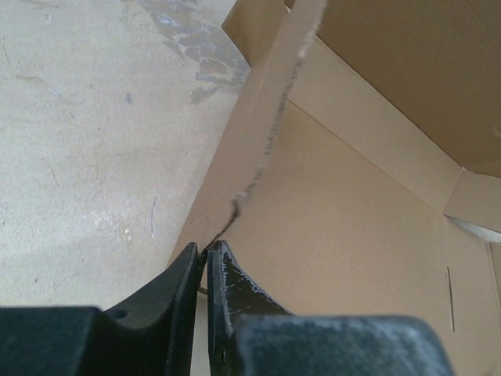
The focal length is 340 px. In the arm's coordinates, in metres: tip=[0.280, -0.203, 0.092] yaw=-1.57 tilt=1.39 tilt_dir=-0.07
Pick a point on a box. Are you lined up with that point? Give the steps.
Box: pixel (406, 97)
Going straight down, the gripper lands at: (166, 288)
Error right in the image ≈ 0.185 m
Error up in the image ≈ 0.168 m
Image right, in the arm's axes = (cos(yaw), sin(yaw)) = (cos(-1.57), sin(-1.57)) = (0.001, -1.000)
Image up, in the arm's axes = (-sin(yaw), cos(yaw)) = (1.000, 0.001)
Move = error right × image right + error up × image up = 0.185 × (0.001, -1.000) + 0.168 × (1.000, 0.001) = (0.168, -0.185) m
New position = tip + move = (0.280, -0.203) + (0.168, -0.185) = (0.448, -0.388) m
Distance to move = √(0.168² + (-0.185)²) = 0.250 m
Lined up (within 0.02 m)? 0.250 ≥ 0.02, so no
